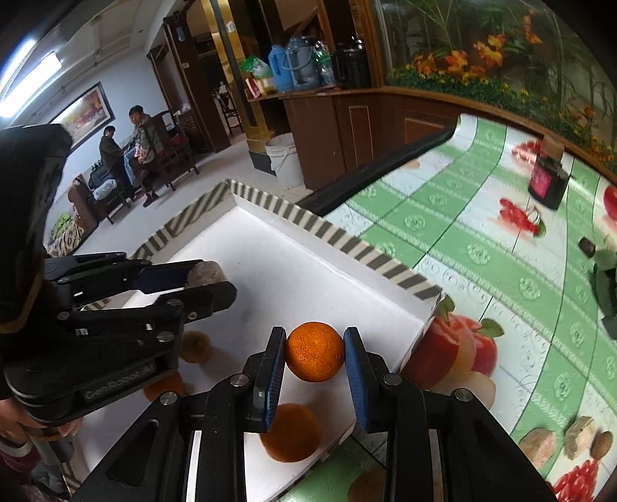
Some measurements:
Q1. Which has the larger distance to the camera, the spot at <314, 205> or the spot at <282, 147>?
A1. The spot at <282, 147> sits farther back.

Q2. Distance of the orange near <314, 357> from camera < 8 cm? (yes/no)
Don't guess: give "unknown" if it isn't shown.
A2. No

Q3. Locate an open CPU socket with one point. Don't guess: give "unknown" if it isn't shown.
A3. unknown

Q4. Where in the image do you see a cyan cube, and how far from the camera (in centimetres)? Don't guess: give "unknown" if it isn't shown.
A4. unknown

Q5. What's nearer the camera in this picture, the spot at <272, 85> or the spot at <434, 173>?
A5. The spot at <434, 173> is closer.

